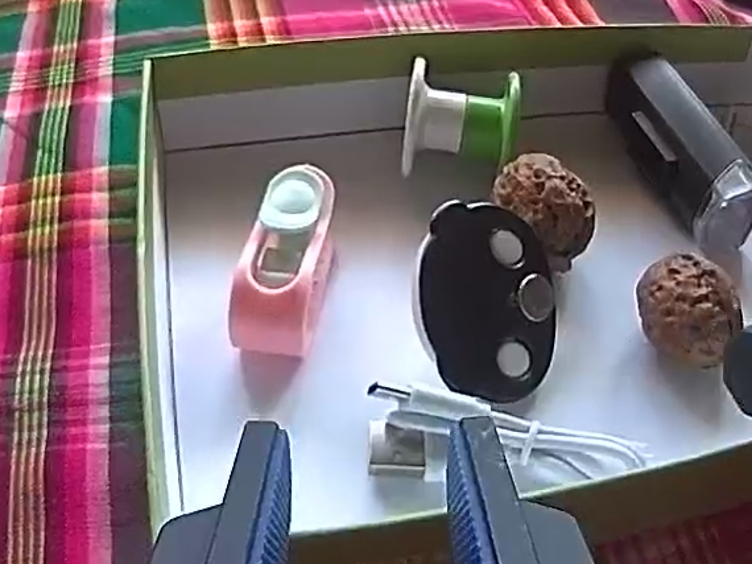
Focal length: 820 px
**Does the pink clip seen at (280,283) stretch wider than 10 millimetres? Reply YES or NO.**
YES

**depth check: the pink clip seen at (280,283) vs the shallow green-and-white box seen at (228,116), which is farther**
the shallow green-and-white box

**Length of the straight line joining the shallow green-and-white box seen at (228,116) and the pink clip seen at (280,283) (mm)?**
~73 millimetres

